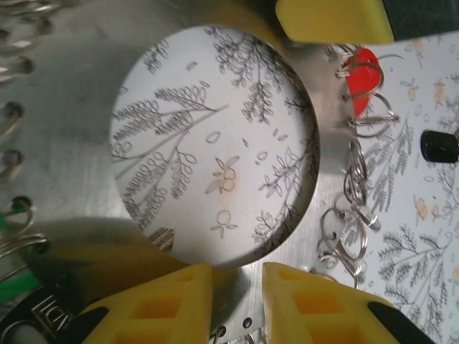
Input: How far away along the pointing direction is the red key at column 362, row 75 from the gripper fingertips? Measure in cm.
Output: 9.1 cm
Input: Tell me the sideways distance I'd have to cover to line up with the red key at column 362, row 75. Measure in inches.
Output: right by 2.7 in
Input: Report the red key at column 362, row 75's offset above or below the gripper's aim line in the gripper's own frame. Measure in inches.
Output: up by 2.1 in
